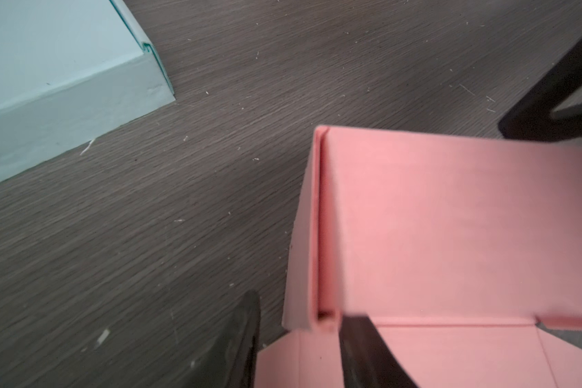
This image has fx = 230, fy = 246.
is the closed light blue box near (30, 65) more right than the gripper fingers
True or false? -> False.
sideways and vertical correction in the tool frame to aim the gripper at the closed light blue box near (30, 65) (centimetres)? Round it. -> 15 centimetres to the left, then 8 centimetres up.
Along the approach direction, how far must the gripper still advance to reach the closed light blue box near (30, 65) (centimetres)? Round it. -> Around 8 centimetres.
